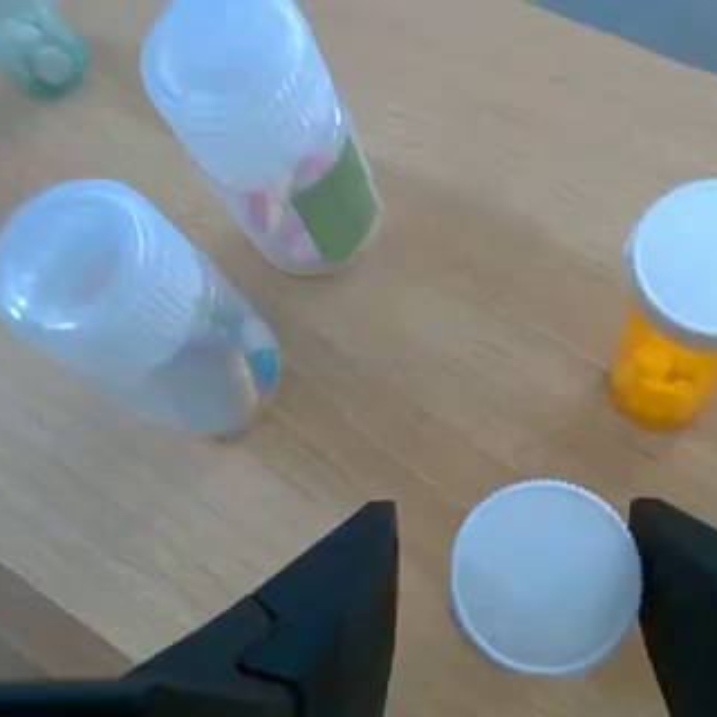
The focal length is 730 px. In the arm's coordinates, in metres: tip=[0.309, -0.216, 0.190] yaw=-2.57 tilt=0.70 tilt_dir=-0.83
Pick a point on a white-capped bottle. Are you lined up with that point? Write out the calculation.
White-capped bottle: pixel (547, 574)
Going straight down, the gripper lands at: (526, 527)
Gap right in the picture ≈ 0.003 m
Gap up in the picture ≈ -0.008 m
Picture right, in the arm's axes = (cos(yaw), sin(yaw)) = (cos(-2.57), sin(-2.57)) = (-0.841, -0.541)
Picture up, in the arm's axes = (-sin(yaw), cos(yaw)) = (0.541, -0.841)
Move = gap right · picture right + gap up · picture up = 0.003 · (-0.841, -0.541) + (-0.008) · (0.541, -0.841) = (-0.007, 0.005) m
Target = tip + move = (0.309, -0.216) + (-0.007, 0.005) = (0.302, -0.211) m
Length of the move = √((-0.007)² + 0.005²) = 0.009 m
Lined up (within 0.02 m)? 0.009 < 0.02, so yes
